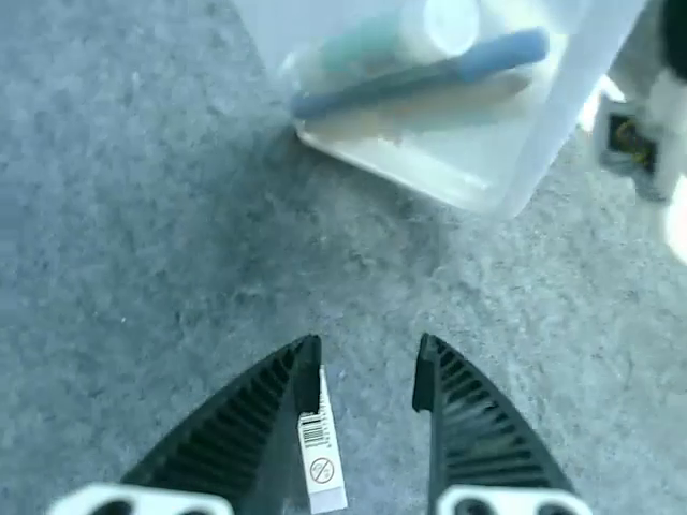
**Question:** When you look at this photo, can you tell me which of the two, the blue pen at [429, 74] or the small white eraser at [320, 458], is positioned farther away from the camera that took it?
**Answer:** The small white eraser is the farther one.

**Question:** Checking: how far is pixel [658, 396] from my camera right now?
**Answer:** That's 26.4cm.

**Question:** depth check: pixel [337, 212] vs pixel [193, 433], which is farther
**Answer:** It's pixel [337, 212].

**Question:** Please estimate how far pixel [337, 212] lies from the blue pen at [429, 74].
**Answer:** Roughly 11.4cm.

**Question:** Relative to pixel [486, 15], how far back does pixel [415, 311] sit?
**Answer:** Pixel [415, 311] sits 11.1cm further back.

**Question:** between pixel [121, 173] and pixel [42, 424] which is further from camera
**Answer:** pixel [121, 173]

